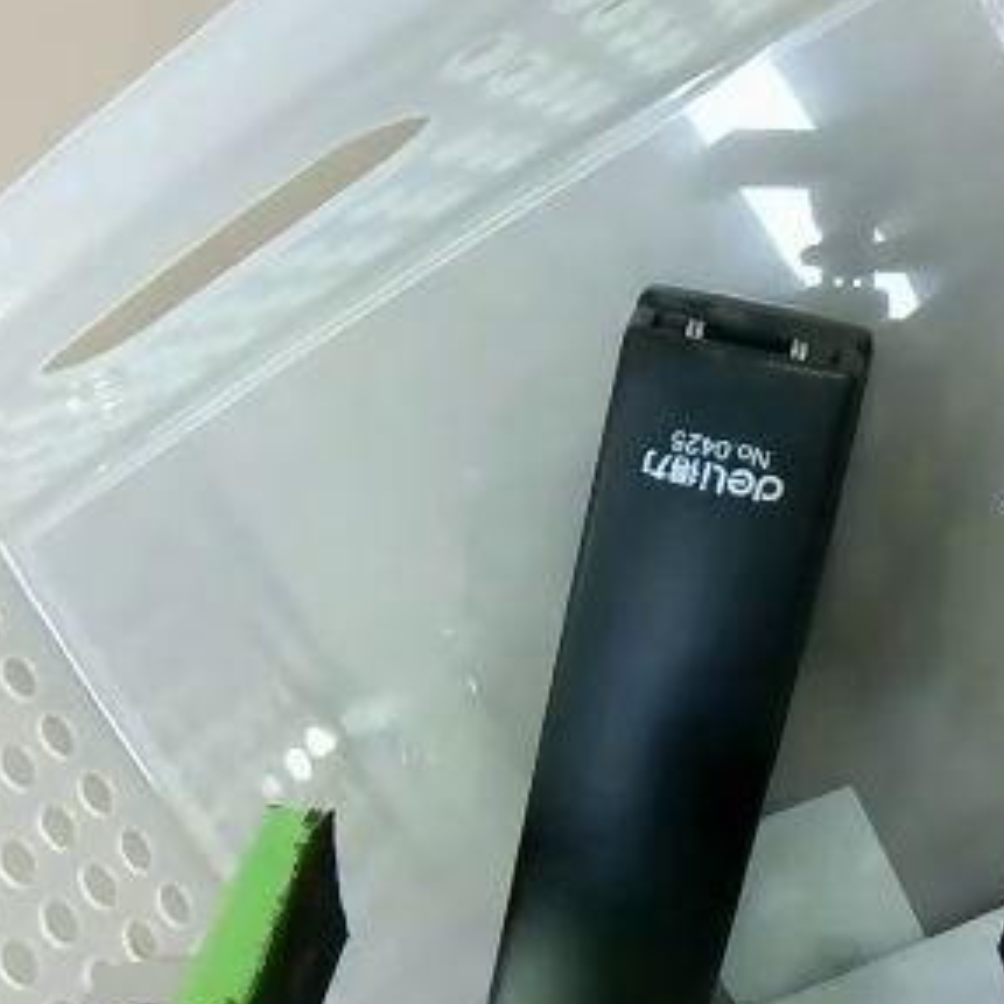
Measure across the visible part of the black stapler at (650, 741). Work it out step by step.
Physical size ≈ 3.0 cm
Endpoints: (544, 718), (769, 767)
Apparent size = √((769 - 544)² + (767 - 718)²) = 230 px
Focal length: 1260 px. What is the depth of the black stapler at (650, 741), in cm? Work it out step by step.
Distance = focal length · physical size / apparent size = 1260 · 3.0 / 230 = 16.4 cm
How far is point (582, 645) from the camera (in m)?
0.161
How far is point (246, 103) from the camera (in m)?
0.106
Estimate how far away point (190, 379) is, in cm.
18.9
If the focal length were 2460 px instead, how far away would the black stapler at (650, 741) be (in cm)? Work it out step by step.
Distance = focal length · physical size / apparent size = 2460 · 3.0 / 230 = 32.1 cm
